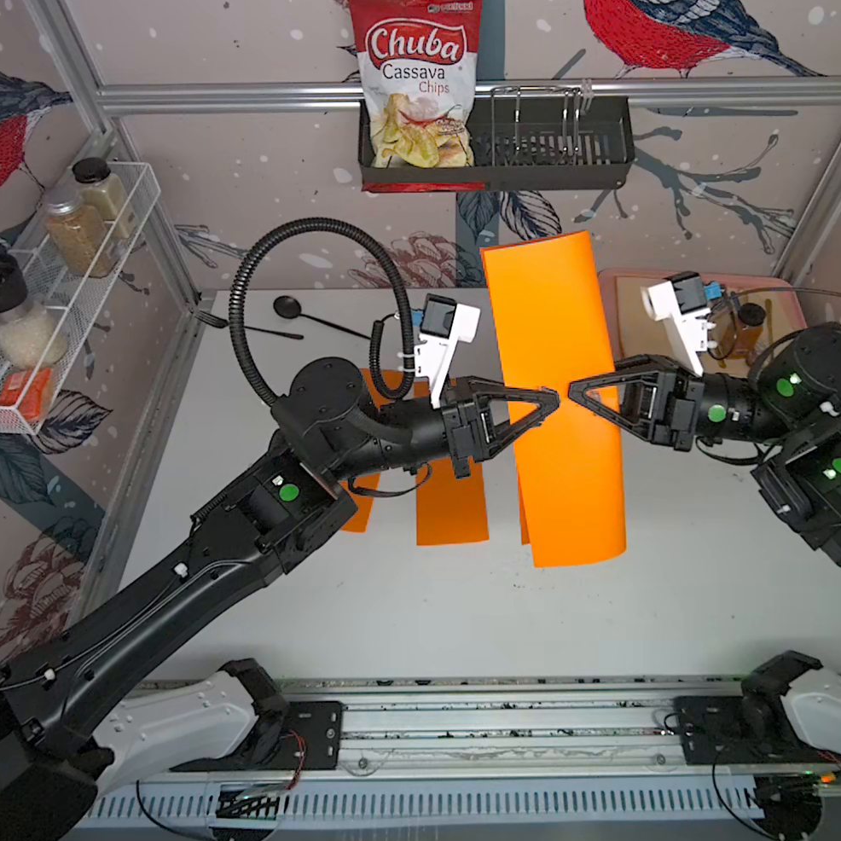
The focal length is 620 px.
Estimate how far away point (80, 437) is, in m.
0.929
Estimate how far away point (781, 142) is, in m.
1.067
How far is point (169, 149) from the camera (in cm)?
103.1
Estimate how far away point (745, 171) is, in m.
1.113
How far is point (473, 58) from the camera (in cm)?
86.1
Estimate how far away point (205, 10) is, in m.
0.892
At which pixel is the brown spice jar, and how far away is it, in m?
(78, 234), 0.763 m
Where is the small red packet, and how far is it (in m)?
(31, 395), 0.667 m
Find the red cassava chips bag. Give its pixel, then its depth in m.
(418, 55), 0.830 m
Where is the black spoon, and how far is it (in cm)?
(286, 307), 118.9 cm
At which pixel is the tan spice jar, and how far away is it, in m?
(101, 188), 0.815 m
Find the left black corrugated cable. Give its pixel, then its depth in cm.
(236, 280), 42.0 cm
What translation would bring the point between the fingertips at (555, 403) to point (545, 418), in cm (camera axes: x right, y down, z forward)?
-0.9, 1.3, 0.3
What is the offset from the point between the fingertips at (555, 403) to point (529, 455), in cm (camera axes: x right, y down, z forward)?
-2.2, 4.8, 1.1
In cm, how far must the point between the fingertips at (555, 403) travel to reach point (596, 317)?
8.4
